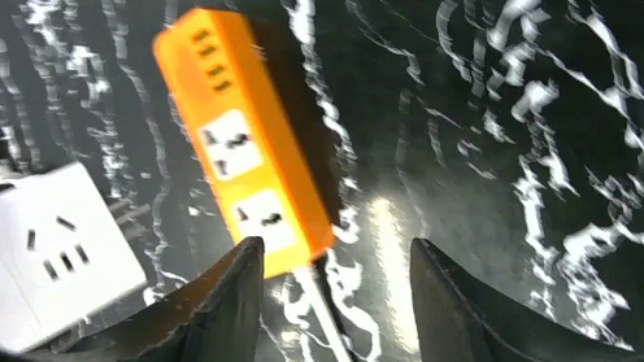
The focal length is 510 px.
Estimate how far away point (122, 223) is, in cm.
39.2
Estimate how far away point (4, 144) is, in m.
0.44
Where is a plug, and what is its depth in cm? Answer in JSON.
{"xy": [40, 257], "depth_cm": 20.0}
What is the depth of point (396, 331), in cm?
30.9
